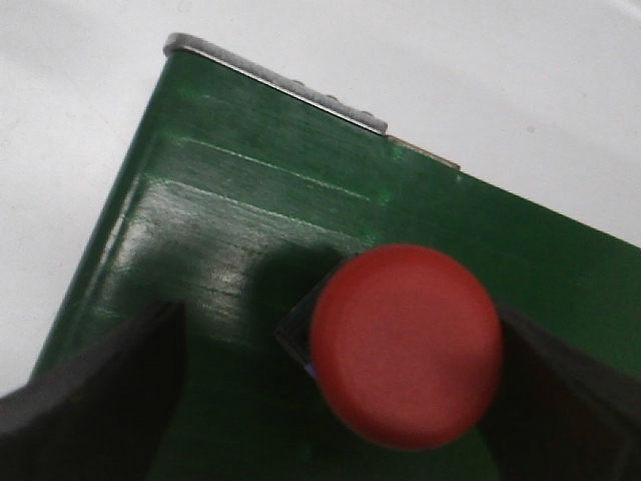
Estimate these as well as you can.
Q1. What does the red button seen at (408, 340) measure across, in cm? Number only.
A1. 3.9

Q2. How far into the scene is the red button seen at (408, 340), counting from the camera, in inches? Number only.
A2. 4.0

